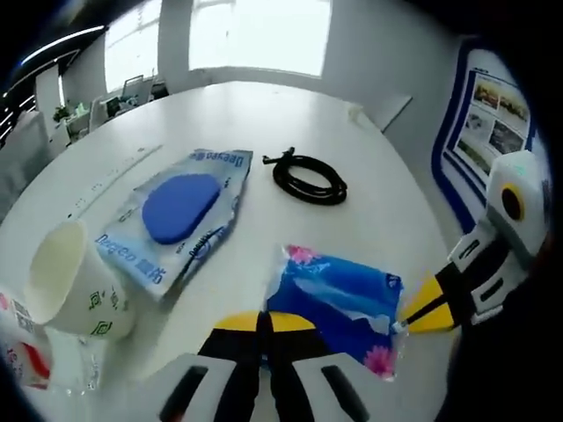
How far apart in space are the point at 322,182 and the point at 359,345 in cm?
20.9

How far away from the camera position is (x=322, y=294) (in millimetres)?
112

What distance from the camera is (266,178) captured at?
245 millimetres

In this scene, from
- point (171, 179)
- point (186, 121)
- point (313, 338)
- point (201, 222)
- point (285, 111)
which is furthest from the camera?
point (285, 111)

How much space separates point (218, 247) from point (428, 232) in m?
0.29

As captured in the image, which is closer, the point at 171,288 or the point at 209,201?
the point at 171,288

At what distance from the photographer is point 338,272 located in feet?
0.43

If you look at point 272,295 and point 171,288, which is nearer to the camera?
point 272,295

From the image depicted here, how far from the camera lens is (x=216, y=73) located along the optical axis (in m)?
1.80

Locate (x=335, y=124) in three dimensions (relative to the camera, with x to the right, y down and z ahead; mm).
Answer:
(177, -277, 457)

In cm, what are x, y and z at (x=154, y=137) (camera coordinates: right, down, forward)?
(-28.1, -19.8, 34.0)

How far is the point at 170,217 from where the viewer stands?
16.8 cm

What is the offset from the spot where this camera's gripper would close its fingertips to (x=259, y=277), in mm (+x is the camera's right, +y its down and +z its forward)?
(-9, -3, 30)

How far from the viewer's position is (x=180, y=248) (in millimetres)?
153

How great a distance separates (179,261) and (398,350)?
202 millimetres

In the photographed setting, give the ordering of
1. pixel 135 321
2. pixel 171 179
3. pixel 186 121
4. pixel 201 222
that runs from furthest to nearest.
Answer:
pixel 186 121
pixel 171 179
pixel 201 222
pixel 135 321

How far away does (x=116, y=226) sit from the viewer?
14.6 cm

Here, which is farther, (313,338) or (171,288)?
(171,288)

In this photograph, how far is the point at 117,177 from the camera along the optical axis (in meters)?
0.24

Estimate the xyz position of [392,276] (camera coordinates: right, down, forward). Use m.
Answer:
(0.105, 0.048, 0.134)

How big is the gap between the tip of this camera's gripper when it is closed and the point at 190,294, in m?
0.07

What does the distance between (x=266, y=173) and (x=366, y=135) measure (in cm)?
37.0

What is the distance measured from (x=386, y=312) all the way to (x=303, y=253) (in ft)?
0.28

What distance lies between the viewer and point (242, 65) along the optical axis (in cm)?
168.5

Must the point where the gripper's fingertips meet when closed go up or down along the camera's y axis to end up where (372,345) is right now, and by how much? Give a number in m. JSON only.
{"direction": "down", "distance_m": 0.035}

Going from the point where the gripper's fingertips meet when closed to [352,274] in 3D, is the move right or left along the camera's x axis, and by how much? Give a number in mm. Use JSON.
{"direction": "right", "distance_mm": 63}

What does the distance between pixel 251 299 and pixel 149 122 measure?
60.1 cm
